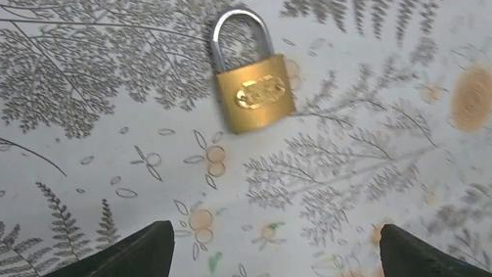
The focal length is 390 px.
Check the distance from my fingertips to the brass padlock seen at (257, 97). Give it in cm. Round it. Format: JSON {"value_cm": 8}
